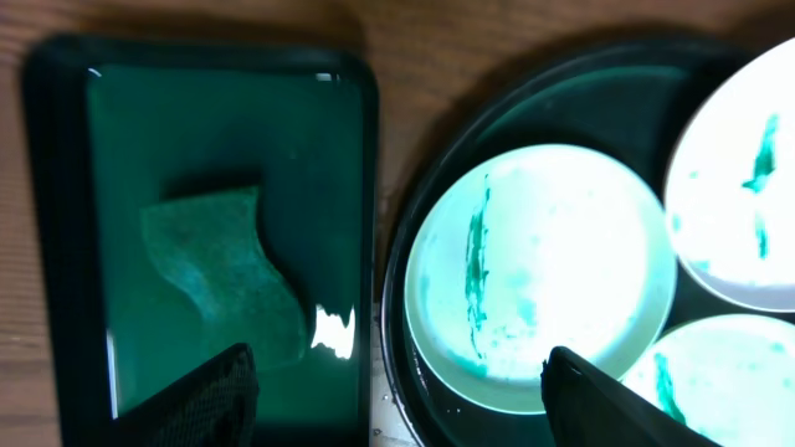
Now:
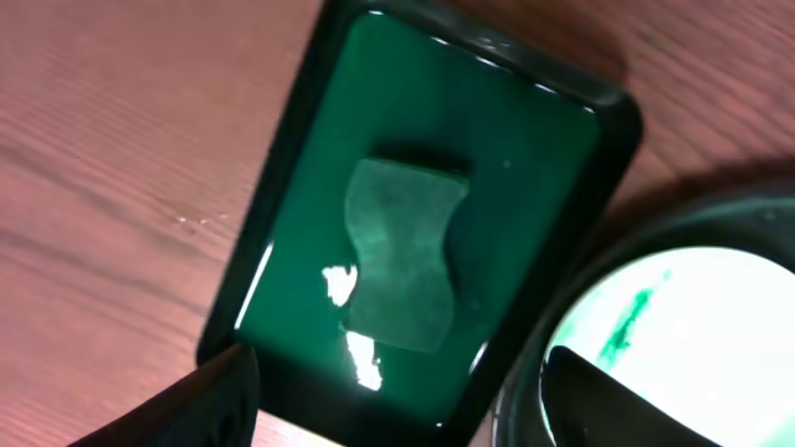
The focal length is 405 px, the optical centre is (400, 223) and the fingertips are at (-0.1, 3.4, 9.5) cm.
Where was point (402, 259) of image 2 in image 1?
[224, 285]
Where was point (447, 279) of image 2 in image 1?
[284, 285]
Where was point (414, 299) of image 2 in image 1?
[255, 318]
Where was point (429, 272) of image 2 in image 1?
[260, 286]
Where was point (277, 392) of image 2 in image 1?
out of view
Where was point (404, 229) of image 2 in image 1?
[212, 257]
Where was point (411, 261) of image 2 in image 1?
[235, 283]
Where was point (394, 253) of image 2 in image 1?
[213, 283]
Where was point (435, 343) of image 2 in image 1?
[298, 350]
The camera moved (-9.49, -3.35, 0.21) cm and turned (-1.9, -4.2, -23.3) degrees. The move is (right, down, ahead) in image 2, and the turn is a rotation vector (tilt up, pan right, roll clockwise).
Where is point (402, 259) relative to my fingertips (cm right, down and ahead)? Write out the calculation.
Match in image 1: (224, 285)
Lens distortion: small
Without the rotation = (224, 285) rotated by (1.9, 4.2, 23.3) degrees = (251, 204)
Parallax in x = 251 − 402 = -151 px
Pixels from centre = 251 − 400 = -149 px
Depth = (focal length × move right − pixels from centre × move ahead) / parallax = (405 × (-9.49) − (-149) × 0.21) / (-151) = (-3843.45 − (-31.29)) / (-151) = -3812.16 / (-151) = 25.2 cm
Right of the camera = (x − centre x) × depth / focal length = (402 − 400) × 25.2 / 405 = 0.1 cm
Down from the camera = (y − centre y) × depth / focal length = (259 − 223) × 25.2 / 405 = 2.2 cm
From the fingertips = (right, down, depth) − fingertips = (0.1, 2.2, 25.2) − (-0.1, 3.4, 9.5) = (0.2, -1.2, 15.7) cm
If I closed now, would that point be between the fingertips? no
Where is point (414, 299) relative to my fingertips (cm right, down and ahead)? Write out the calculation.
Match in image 1: (255, 318)
Lens distortion: small
Without the rotation = (255, 318) rotated by (1.9, 4.2, 23.3) degrees = (265, 245)
Parallax in x = 265 − 414 = -149 px
Pixels from centre = 265 − 400 = -135 px
Depth = (focal length × move right − pixels from centre × move ahead) / parallax = (405 × (-9.49) − (-135) × 0.21) / (-149) = (-3843.45 − (-28.35)) / (-149) = -3815.1 / (-149) = 25.6 cm
Right of the camera = (x − centre x) × depth / focal length = (414 − 400) × 25.6 / 405 = 0.9 cm
Down from the camera = (y − centre y) × depth / focal length = (299 − 223) × 25.6 / 405 = 4.8 cm
From the fingertips = (right, down, depth) − fingertips = (0.9, 4.8, 25.6) − (-0.1, 3.4, 9.5) = (1.0, 1.4, 16.1) cm
If I closed now, would that point be between the fingertips? no
